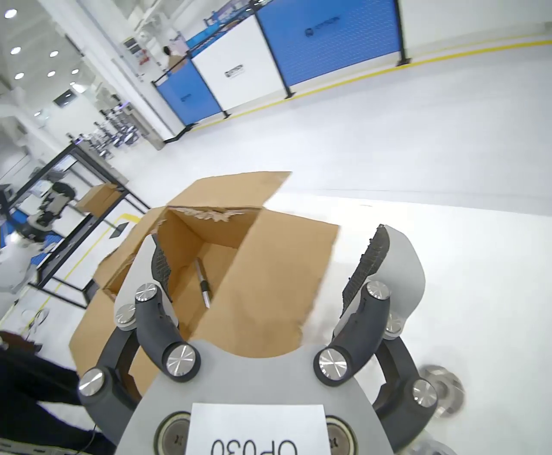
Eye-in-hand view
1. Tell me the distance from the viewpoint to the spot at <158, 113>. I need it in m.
3.915
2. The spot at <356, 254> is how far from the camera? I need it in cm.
38.7
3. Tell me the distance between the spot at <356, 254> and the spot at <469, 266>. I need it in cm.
17.2
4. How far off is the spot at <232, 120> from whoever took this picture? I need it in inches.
133.1
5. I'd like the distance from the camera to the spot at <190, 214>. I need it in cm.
48.4
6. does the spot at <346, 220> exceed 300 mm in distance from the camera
yes
